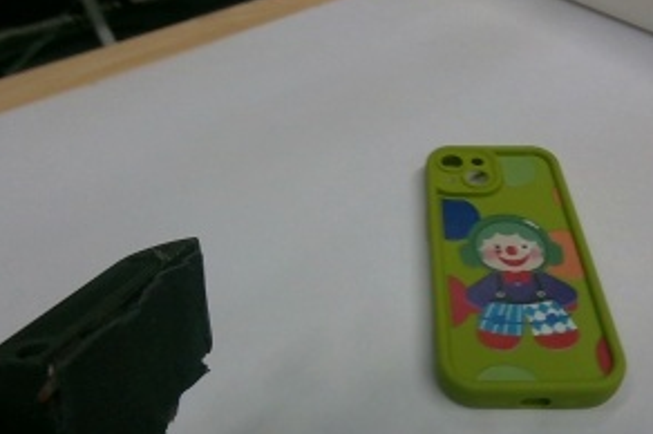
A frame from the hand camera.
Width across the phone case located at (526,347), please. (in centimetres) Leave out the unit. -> 7.5
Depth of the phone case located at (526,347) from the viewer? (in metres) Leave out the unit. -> 0.195
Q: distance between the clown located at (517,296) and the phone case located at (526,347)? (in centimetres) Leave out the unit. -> 2.5
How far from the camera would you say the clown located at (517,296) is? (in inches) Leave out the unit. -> 8.3
